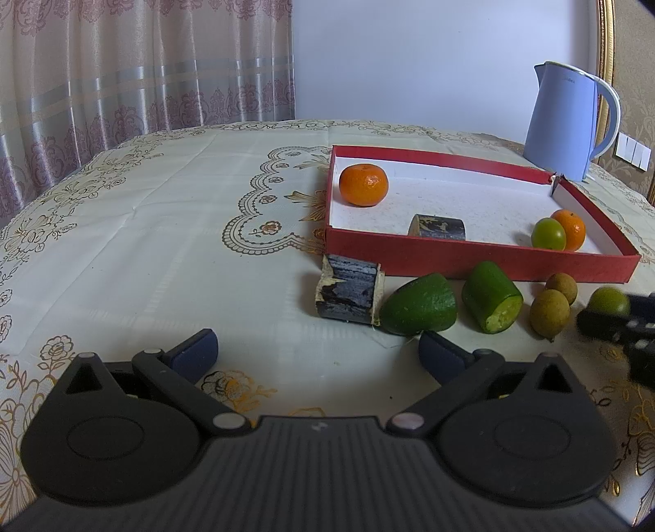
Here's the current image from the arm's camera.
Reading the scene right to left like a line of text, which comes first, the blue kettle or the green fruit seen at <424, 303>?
The blue kettle
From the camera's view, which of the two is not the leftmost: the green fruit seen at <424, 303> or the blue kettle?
The blue kettle
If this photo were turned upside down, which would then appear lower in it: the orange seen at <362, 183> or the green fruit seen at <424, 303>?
The orange
